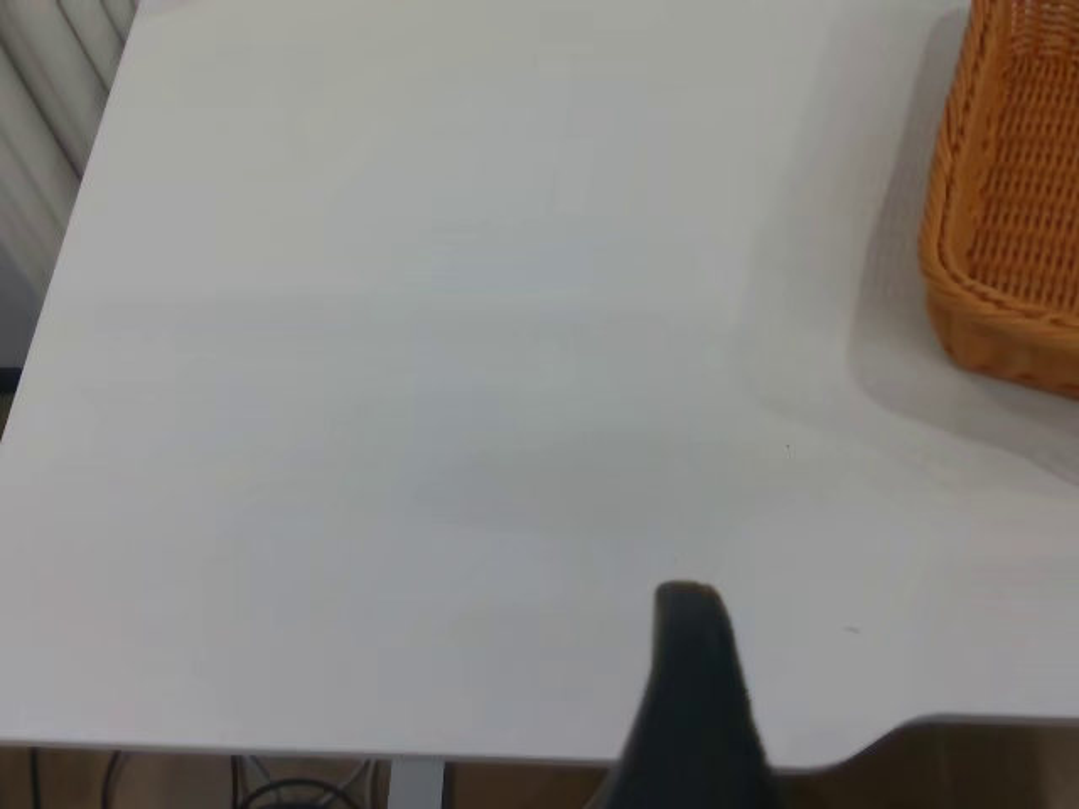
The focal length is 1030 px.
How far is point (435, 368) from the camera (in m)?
0.59
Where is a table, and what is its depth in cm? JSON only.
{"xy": [422, 337], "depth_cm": 59.9}
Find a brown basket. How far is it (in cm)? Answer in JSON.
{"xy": [1014, 203], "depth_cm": 58.3}
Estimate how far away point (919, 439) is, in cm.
56.0
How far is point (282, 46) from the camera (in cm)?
73.8
